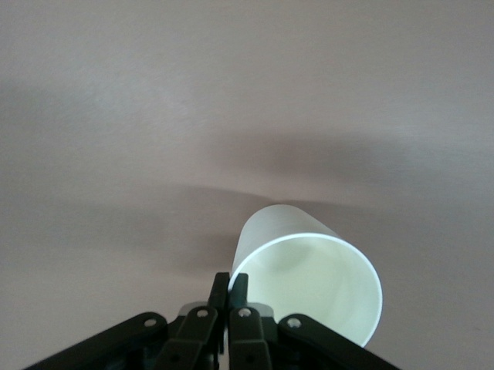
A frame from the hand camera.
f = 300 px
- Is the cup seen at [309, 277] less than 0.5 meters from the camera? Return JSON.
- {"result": true}
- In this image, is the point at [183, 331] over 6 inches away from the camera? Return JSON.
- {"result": false}
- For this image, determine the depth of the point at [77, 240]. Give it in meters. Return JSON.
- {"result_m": 0.244}
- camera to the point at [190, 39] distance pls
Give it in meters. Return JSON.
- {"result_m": 0.214}
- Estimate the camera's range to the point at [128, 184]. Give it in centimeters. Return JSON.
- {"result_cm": 23.5}
